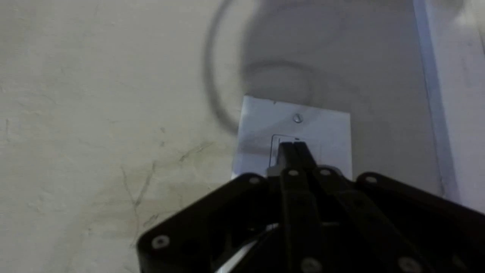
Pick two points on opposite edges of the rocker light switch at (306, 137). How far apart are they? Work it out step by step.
True span: about 8.2 cm
Opposite edges: (237, 137), (351, 137)
Apparent span = 351 - 237 = 114 px
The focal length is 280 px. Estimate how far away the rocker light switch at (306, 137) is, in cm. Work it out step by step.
Distance from the camera = focal length * true span / apparent span = 280 * 8.2 / 114 = 20.1 cm
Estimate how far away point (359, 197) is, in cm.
10.2
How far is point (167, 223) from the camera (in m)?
0.09
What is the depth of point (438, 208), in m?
0.10
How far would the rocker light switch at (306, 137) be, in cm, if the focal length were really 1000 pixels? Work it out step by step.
Distance from the camera = focal length * true span / apparent span = 1000 * 8.2 / 114 = 71.9 cm
